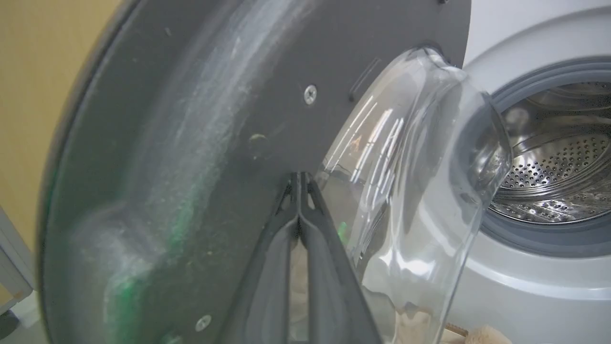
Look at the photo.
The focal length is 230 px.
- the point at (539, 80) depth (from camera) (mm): 324
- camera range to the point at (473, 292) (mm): 486
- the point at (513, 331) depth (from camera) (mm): 472
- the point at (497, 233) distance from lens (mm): 435
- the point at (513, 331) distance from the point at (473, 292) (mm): 128
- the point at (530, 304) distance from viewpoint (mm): 431
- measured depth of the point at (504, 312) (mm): 467
